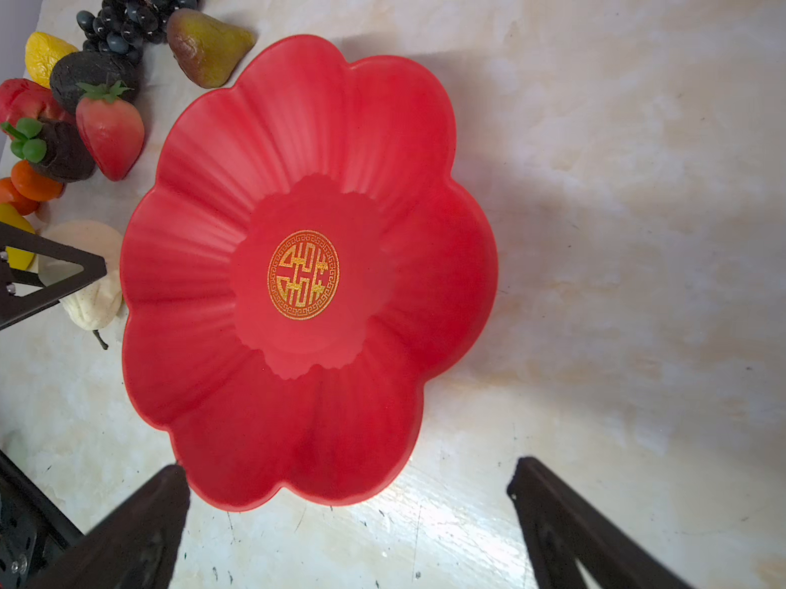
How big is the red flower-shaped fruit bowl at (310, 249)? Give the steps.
Physical span ≈ 24.2 cm
Opposite edges: (206, 500), (402, 58)
Span in the image = √((402 - 206)² + (500 - 58)²) = 484 px
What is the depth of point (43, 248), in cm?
24.3
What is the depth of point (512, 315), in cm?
18.1
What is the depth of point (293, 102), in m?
0.222
